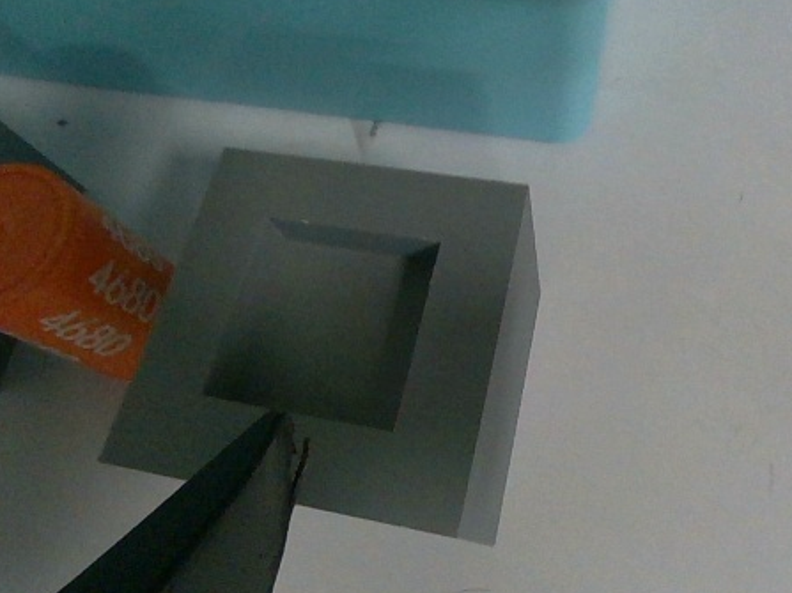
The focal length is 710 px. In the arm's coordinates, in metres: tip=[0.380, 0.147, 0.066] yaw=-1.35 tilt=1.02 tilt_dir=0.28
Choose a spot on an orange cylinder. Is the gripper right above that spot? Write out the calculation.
Orange cylinder: at (25, 257)
Where the gripper would land: (560, 539)
Error right in the image ≈ -0.137 m
Error up in the image ≈ 0.058 m
Image right, in the arm's axes = (cos(yaw), sin(yaw)) = (cos(-1.35), sin(-1.35)) = (0.219, -0.976)
Image up, in the arm's axes = (-sin(yaw), cos(yaw)) = (0.976, 0.219)
Move = error right × image right + error up × image up = -0.137 × (0.219, -0.976) + 0.058 × (0.976, 0.219) = (0.027, 0.146) m
Goal = tip + move = (0.380, 0.147) + (0.027, 0.146) = (0.407, 0.293) m
Distance to move = √(0.027² + 0.146²) = 0.148 m
Lined up (within 0.02 m)? 0.148 ≥ 0.02, so no
